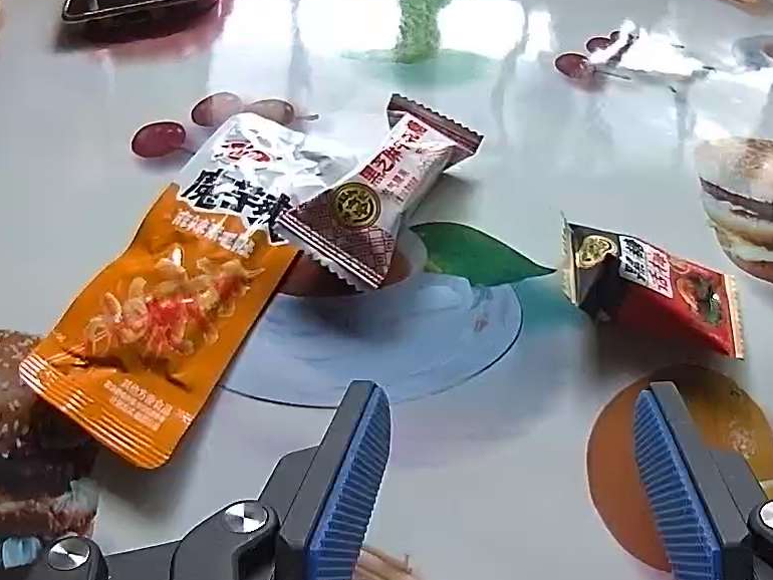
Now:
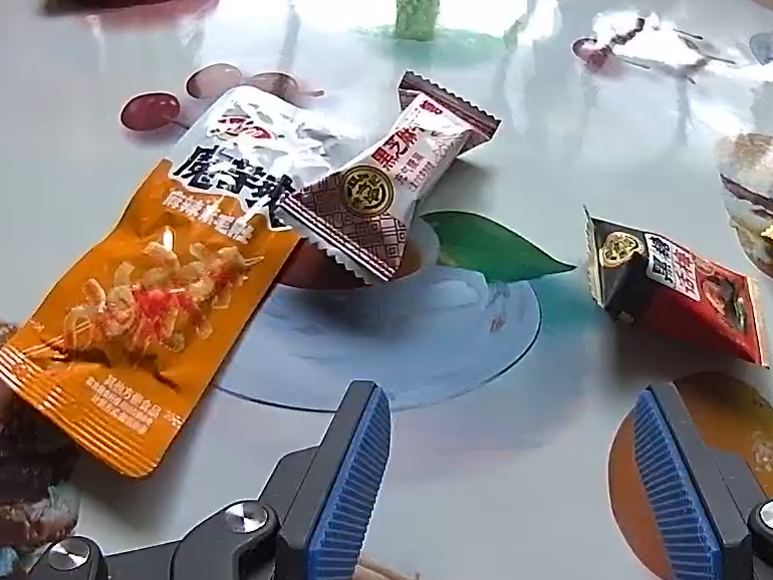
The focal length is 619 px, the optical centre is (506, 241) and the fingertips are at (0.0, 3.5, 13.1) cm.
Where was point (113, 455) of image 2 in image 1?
[130, 449]
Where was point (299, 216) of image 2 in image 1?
[295, 231]
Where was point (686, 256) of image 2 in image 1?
[660, 255]
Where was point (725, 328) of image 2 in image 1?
[698, 323]
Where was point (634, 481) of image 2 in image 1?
[632, 479]
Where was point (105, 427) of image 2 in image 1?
[122, 425]
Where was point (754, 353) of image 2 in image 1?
[728, 345]
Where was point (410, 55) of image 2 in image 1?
[400, 77]
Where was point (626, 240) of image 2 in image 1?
[600, 243]
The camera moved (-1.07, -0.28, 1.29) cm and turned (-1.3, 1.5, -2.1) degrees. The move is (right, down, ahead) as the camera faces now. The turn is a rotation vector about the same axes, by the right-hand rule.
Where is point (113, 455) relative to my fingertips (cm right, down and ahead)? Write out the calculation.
Same point in image 1: (130, 449)
Lens distortion: too large to triangulate
Depth ≈ 11.3 cm
Right of the camera ≈ -8.8 cm
Down from the camera ≈ 4.8 cm
From the fingertips = (right, down, depth) − fingertips = (-8.8, 4.8, 11.3) − (0.0, 3.5, 13.1) = (-8.8, 1.3, -1.8) cm
Would closing now pinch that exact spot? no
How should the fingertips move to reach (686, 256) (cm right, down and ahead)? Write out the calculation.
Same point in image 1: (660, 255)
Lens distortion: small
Without the rotation = (660, 255) rotated by (1.3, -1.5, 2.1) degrees = (642, 246)
Parallax in x = 642 − 686 = -44 px
Pixels from centre = 642 − 506 = 136 px
Depth = (focal length × move right − pixels from centre × move ahead) ÷ parallax = (619 × (-1.07) − 136 × 1.29) ÷ (-44) = (-662.33 − 175.44) ÷ (-44) = -837.77 ÷ (-44) = 19.0 cm
Right of the camera ≈ 5.7 cm
Down from the camera ≈ 0.5 cm
From the fingertips = (right, down, depth) − fingertips = (5.7, 0.5, 19.0) − (0.0, 3.5, 13.1) = (5.7, -3.0, 5.9) cm
Would closing now pinch that exact spot? no
